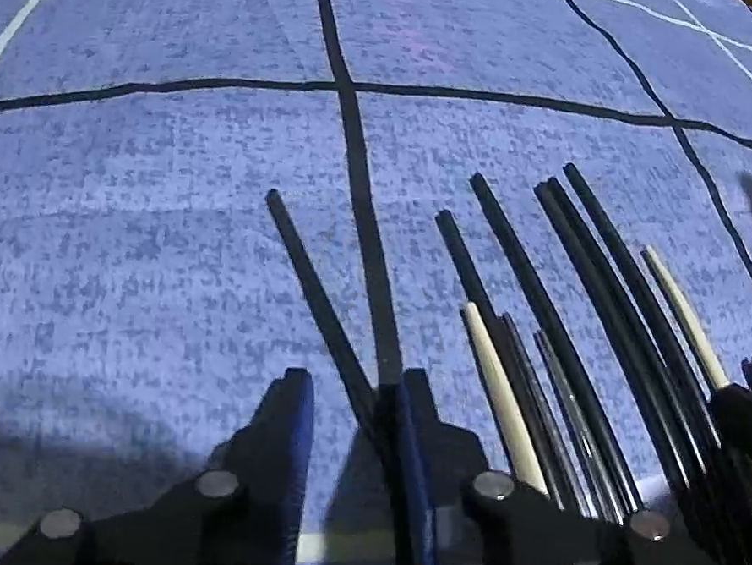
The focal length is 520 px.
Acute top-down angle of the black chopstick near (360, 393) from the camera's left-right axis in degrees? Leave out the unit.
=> 66
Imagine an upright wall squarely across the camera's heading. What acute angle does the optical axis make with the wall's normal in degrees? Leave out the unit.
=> 56
